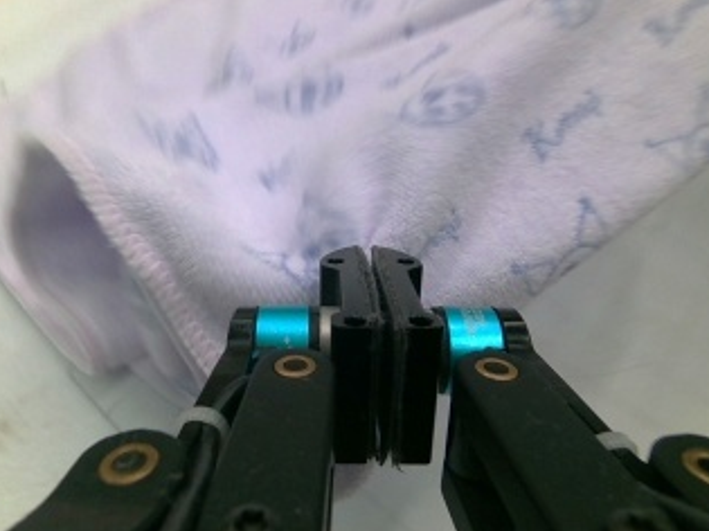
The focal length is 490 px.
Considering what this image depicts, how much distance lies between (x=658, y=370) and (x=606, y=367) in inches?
0.70

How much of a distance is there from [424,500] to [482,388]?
0.10 metres

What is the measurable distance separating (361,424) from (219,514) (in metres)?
0.04

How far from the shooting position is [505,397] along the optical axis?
0.221ft

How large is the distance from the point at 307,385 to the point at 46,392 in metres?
0.14

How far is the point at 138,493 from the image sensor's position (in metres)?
0.05

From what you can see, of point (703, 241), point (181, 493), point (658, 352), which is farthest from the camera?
point (703, 241)

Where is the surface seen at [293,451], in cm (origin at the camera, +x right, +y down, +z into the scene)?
(-0.7, 2.1, 5.6)

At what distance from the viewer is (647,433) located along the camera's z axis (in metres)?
0.17

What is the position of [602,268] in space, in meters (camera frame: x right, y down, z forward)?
(0.097, 0.001, 0.199)

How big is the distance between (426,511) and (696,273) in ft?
0.46

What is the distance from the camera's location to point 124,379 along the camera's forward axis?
16.8 centimetres

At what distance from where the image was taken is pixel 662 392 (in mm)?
173

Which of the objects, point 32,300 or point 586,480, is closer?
point 586,480

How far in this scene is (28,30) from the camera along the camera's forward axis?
10.82 inches

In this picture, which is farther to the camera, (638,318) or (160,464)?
(638,318)

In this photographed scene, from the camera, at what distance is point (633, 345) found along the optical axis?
182 millimetres

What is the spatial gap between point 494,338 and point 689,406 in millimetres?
129

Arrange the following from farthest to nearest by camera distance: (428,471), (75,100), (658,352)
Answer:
(75,100) > (658,352) > (428,471)

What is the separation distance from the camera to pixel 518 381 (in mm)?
70

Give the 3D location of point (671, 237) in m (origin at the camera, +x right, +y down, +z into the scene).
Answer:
(0.129, -0.011, 0.208)

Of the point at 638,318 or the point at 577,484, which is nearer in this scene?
the point at 577,484

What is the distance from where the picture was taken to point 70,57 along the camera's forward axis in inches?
10.22
